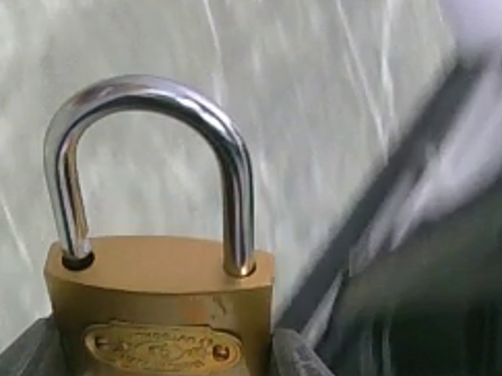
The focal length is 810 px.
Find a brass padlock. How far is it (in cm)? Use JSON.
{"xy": [164, 317], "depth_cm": 13.0}
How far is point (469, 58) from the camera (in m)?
0.637
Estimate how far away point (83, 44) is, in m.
0.369
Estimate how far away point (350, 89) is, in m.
0.514
